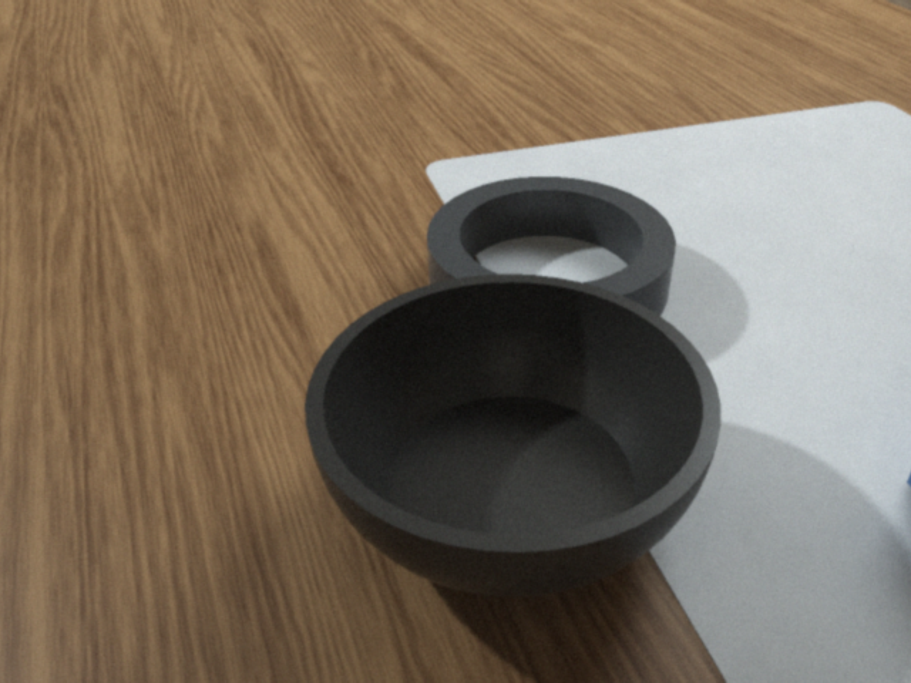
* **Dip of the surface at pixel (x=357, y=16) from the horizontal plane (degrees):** 0
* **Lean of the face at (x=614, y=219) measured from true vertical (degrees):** 0
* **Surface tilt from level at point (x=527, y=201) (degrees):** 90
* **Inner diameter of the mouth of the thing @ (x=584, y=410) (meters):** 0.107
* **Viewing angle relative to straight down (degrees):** 52
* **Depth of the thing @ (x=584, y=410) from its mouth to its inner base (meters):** 0.038
